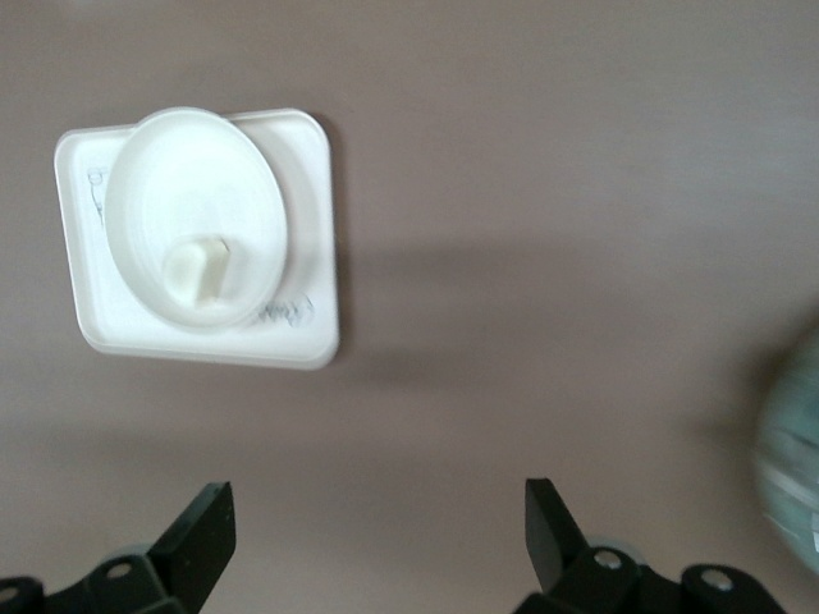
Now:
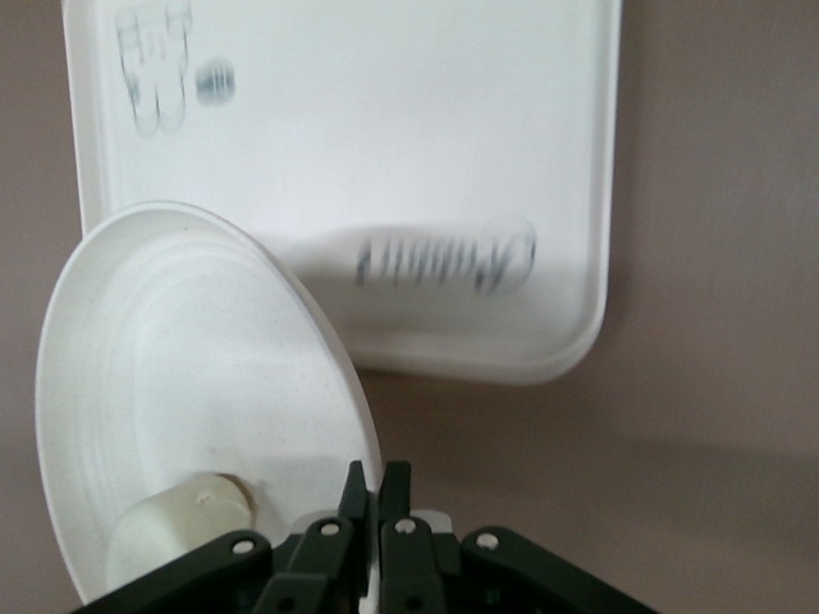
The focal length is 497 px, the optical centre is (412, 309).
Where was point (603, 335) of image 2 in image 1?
[344, 335]
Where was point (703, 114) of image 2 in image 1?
[372, 239]
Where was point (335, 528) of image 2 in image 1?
on the gripper
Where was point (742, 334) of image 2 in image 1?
[396, 333]
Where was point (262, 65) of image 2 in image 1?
[176, 198]
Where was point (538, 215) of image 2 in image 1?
[311, 281]
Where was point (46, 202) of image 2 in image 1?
[43, 262]
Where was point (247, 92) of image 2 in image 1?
[168, 211]
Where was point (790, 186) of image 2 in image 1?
[405, 271]
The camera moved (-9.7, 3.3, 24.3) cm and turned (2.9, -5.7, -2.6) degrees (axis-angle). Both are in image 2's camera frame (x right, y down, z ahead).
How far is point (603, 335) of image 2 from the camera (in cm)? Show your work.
Same point in image 1: (344, 335)
Lens distortion: small
Corrected for the turn = (344, 335) rotated by (-2.9, 5.7, 2.6) degrees = (392, 358)
Shift in x = 392 - 603 = -211 px
Pixels from centre = 392 - 412 = -20 px
Depth = (focal length · move right - pixels from centre · move ahead) / shift = (497 · (-9.7) - (-20) · 24.3) / (-211) = (-4820.9 - (-486)) / (-211) = -4334.9 / (-211) = 20.5 cm
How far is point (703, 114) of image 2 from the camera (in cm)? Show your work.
Same point in image 1: (372, 239)
Lens distortion: small
Corrected for the turn = (372, 239) rotated by (-2.9, 5.7, 2.6) degrees = (424, 264)
Shift in x = 424 - 703 = -279 px
Pixels from centre = 424 - 412 = 12 px
Depth = (focal length · move right - pixels from centre · move ahead) / shift = (497 · (-9.7) - 12 · 24.3) / (-279) = (-4820.9 - 291.6) / (-279) = -5112.5 / (-279) = 18.3 cm
